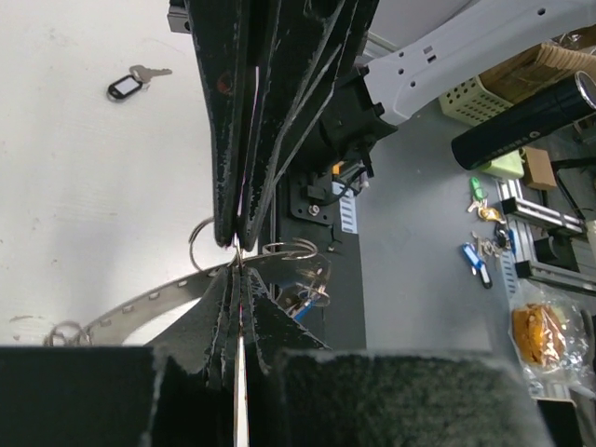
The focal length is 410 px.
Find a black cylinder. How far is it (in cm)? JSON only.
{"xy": [567, 101], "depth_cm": 60.0}
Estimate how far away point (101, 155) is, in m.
0.427
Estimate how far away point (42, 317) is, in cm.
35.4
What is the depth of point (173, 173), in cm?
46.0
